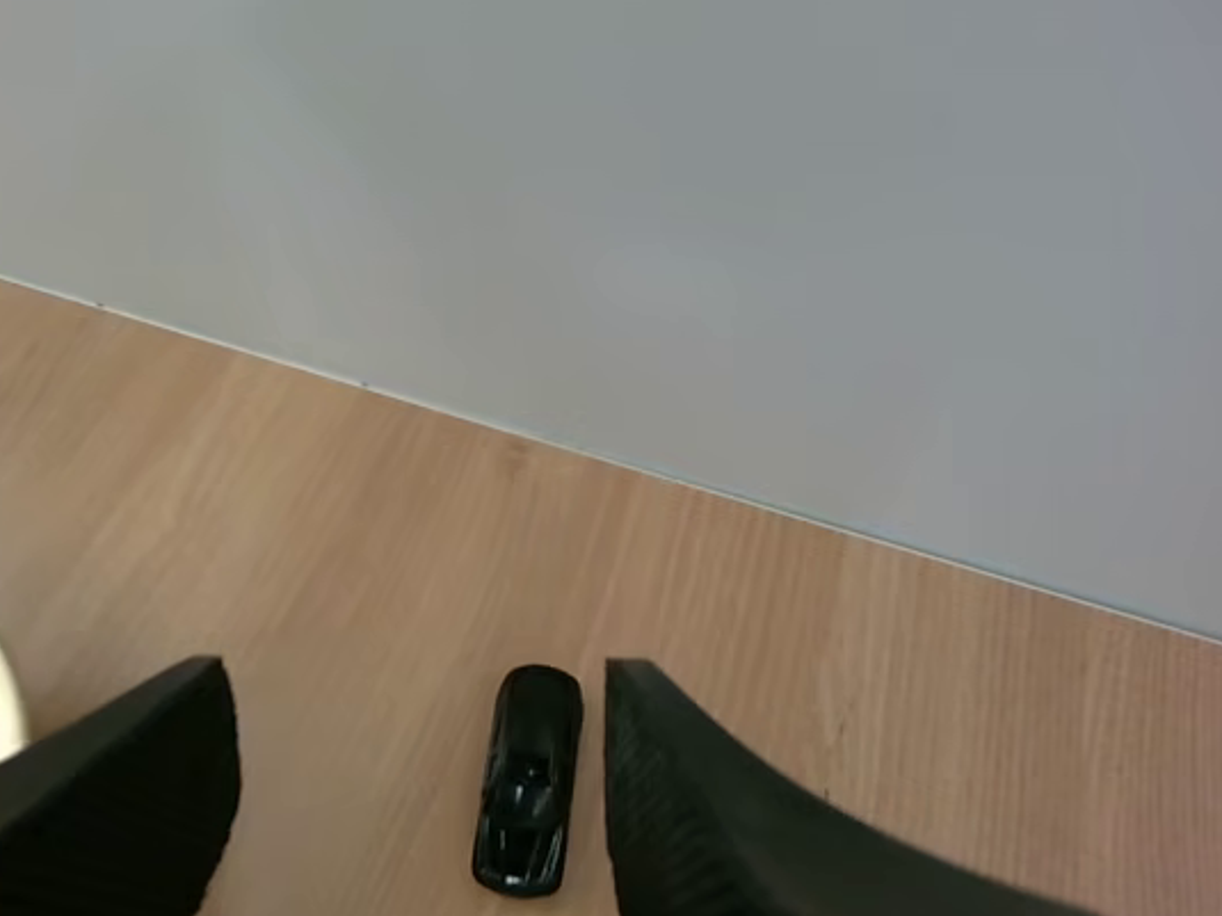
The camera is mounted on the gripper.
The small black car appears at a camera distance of 256 mm.
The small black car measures 27 mm across.
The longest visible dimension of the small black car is 66 mm.
